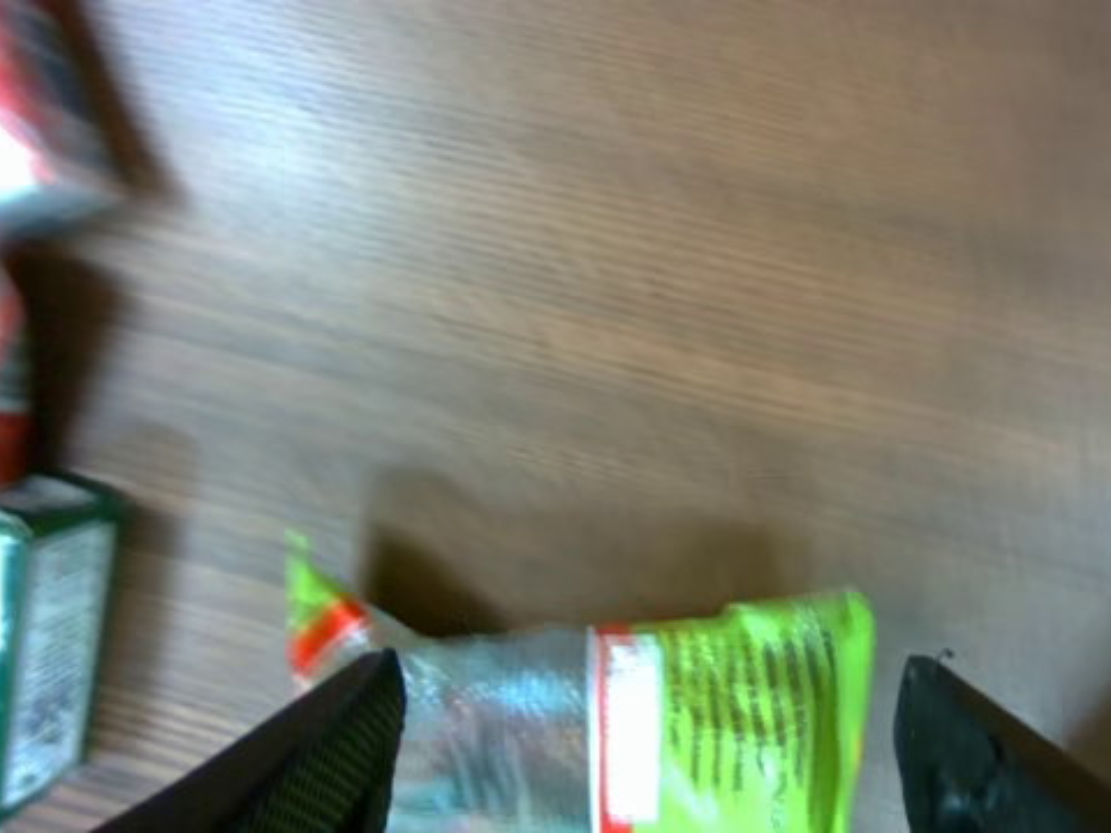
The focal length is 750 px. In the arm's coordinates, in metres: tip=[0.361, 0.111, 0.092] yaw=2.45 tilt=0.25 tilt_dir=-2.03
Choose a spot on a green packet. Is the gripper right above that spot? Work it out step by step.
Green packet: at (658, 727)
Going straight down, the gripper lands at: (673, 475)
Error right in the picture ≈ -0.002 m
Error up in the picture ≈ -0.048 m
Picture right, in the arm's axes = (cos(yaw), sin(yaw)) = (cos(2.45), sin(2.45)) = (-0.770, 0.638)
Picture up, in the arm's axes = (-sin(yaw), cos(yaw)) = (-0.638, -0.770)
Move = error right × picture right + error up × picture up = -0.002 × (-0.770, 0.638) + (-0.048) × (-0.638, -0.770) = (0.032, 0.036) m
Goal = tip + move = (0.361, 0.111) + (0.032, 0.036) = (0.393, 0.147) m
Distance to move = √(0.032² + 0.036²) = 0.048 m
Lined up (within 0.02 m)? 0.048 ≥ 0.02, so no
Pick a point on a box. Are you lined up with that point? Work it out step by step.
Box: at (19, 542)
Going straight down, the gripper lands at: (673, 475)
Error right in the picture ≈ -0.163 m
Error up in the picture ≈ -0.014 m
Picture right, in the arm's axes = (cos(yaw), sin(yaw)) = (cos(2.45), sin(2.45)) = (-0.770, 0.638)
Picture up, in the arm's axes = (-sin(yaw), cos(yaw)) = (-0.638, -0.770)
Move = error right × picture right + error up × picture up = -0.163 × (-0.770, 0.638) + (-0.014) × (-0.638, -0.770) = (0.134, -0.093) m
Goal = tip + move = (0.361, 0.111) + (0.134, -0.093) = (0.495, 0.018) m
Distance to move = √(0.134² + (-0.093)²) = 0.163 m
Lined up (within 0.02 m)? 0.163 ≥ 0.02, so no
